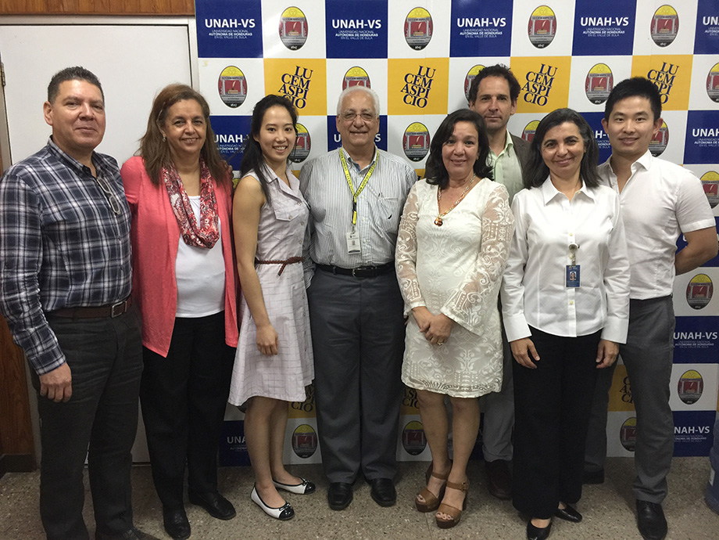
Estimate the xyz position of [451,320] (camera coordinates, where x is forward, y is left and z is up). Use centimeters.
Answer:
(217, -38, -21)

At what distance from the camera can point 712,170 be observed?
276 centimetres

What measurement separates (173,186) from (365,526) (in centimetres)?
171

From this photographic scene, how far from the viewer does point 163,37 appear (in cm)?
256

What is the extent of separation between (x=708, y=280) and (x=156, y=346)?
283 centimetres

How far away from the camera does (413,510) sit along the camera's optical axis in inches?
97.1

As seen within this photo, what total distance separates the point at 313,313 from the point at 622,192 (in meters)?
1.48

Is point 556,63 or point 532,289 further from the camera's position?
point 556,63

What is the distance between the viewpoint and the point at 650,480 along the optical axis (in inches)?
92.2

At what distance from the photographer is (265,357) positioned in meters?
2.31

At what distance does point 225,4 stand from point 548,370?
7.45 ft

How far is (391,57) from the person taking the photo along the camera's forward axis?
8.65 ft

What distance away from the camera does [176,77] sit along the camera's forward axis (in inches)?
103

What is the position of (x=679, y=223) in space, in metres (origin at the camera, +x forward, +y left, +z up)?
(2.27, -1.40, 0.20)

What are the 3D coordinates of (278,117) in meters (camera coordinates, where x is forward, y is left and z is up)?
(2.17, 0.34, 0.64)

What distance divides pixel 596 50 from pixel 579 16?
193mm

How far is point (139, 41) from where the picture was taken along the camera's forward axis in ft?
8.39

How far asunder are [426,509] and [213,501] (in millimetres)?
997

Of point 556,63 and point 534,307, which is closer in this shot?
point 534,307

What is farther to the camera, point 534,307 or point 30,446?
point 30,446

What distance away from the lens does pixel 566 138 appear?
2.03m
